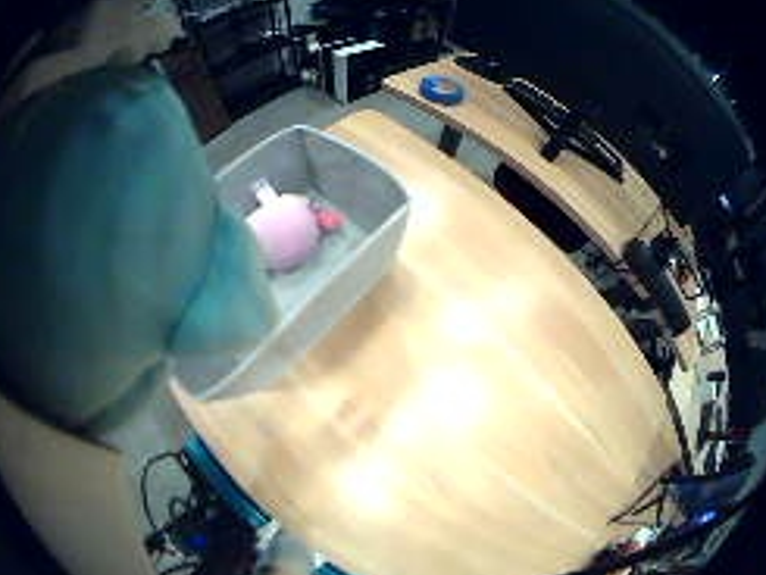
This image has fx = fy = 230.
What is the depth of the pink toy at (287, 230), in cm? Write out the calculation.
True size ≈ 11.1 cm
Edges: (274, 266), (300, 199)
Size in pixels = √((300 − 274)² + (266 − 199)²) = 72 px
Depth = focal length × true size / size in pixels = 230 × 11.1 / 72 = 35.5 cm
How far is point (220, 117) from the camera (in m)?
1.502
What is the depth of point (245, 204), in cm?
33.8
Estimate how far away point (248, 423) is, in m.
0.296
